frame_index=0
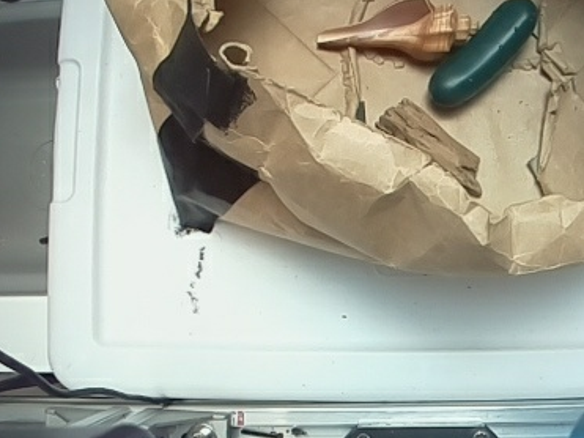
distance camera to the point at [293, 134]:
190 millimetres
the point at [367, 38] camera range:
288 millimetres
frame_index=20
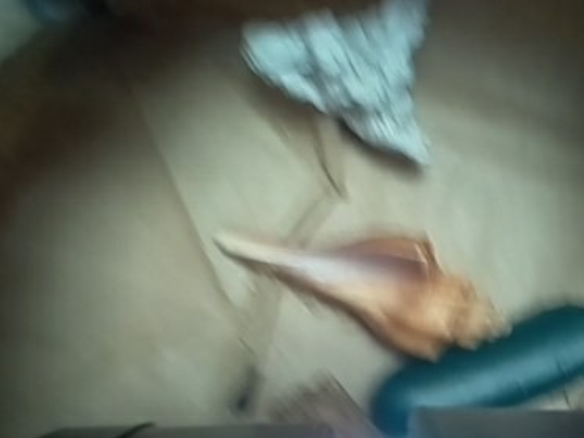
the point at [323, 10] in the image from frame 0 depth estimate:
304 millimetres
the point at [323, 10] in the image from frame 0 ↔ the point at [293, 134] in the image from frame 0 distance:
145 millimetres
